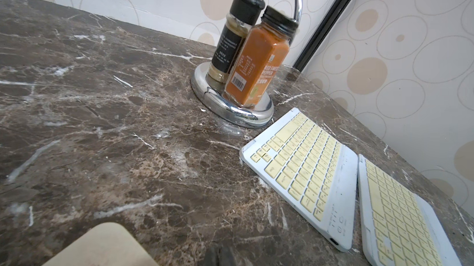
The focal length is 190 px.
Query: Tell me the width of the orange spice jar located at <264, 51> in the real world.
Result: roughly 5.1 cm
